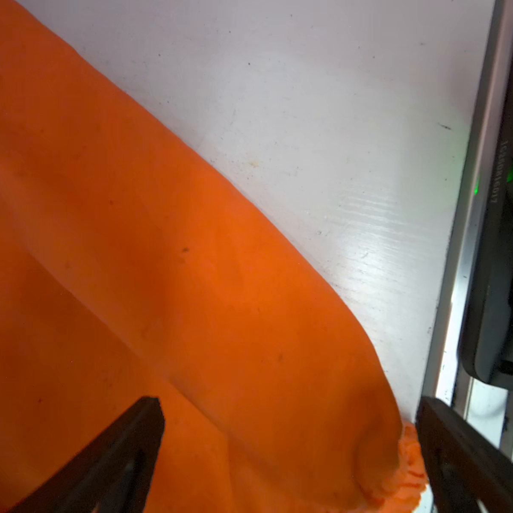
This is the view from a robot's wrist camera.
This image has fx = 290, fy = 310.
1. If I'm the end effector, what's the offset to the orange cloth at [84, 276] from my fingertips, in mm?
left: 95, up: 17, forward: 54
